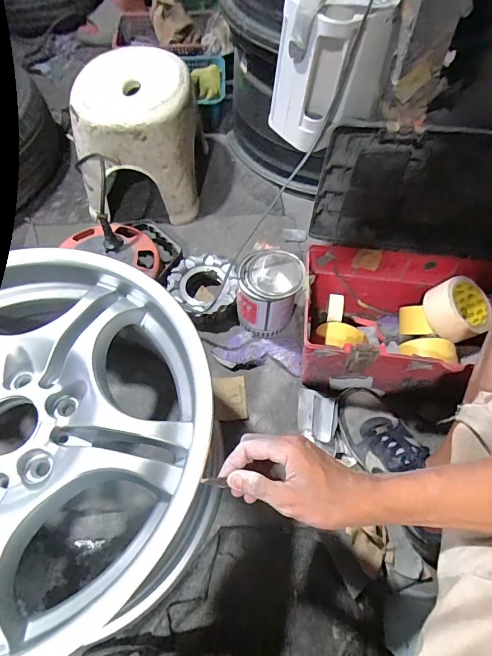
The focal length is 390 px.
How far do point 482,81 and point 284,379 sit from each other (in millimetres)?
922

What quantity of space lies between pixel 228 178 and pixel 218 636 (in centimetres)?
85.7

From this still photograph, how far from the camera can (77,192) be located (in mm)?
893

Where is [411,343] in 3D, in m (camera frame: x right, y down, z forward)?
(0.269, 0.025, 0.632)

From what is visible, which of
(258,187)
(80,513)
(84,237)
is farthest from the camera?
(258,187)

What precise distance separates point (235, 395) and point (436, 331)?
13.67 inches

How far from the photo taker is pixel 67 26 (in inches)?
47.90

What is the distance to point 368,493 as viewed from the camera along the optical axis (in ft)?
1.095

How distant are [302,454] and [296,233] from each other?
1.930 feet

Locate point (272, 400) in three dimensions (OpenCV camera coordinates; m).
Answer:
(0.046, 0.126, 0.674)

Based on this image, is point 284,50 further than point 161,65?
No

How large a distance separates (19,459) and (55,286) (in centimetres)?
23.9

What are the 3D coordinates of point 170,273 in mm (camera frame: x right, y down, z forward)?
(-142, -103, 736)

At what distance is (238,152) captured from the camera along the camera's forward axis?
0.971 metres

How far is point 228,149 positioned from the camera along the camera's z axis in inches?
38.14

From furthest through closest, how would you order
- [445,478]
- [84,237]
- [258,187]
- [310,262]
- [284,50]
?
[258,187], [84,237], [310,262], [284,50], [445,478]

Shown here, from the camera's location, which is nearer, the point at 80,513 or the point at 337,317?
the point at 80,513

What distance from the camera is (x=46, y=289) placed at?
549 millimetres

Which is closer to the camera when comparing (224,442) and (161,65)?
(224,442)

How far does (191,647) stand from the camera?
0.487 m

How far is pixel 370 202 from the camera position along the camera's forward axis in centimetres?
59.7

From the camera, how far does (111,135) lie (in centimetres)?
68.9

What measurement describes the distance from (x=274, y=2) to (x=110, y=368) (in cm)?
68.3
